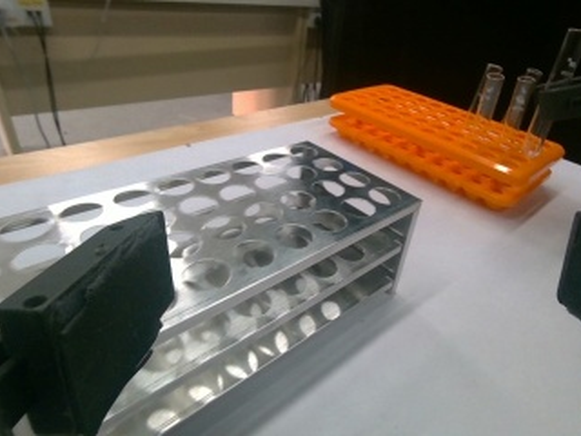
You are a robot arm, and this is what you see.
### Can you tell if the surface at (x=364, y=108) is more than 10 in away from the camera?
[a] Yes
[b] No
a

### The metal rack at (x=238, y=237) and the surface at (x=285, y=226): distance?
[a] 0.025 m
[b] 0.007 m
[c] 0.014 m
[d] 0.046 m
a

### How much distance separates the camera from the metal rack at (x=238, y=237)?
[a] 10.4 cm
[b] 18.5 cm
b

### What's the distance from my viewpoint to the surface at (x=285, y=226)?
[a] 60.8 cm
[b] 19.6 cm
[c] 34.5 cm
b

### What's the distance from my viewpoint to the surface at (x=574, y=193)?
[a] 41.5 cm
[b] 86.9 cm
a

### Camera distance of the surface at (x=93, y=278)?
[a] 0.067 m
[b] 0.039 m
a

